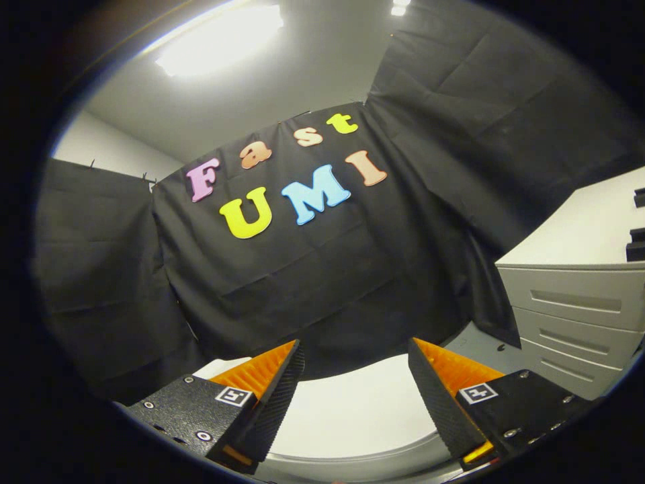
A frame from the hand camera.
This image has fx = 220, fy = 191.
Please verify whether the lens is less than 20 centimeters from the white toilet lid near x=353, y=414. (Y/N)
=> N.
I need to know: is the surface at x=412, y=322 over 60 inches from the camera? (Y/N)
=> N.
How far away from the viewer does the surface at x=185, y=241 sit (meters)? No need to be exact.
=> Close to 1.20 meters.
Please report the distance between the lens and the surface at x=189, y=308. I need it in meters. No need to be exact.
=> Estimated at 1.07 meters.
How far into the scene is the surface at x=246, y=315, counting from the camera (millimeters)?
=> About 1120 millimeters from the camera.
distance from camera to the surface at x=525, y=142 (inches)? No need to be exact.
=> Around 20 inches.
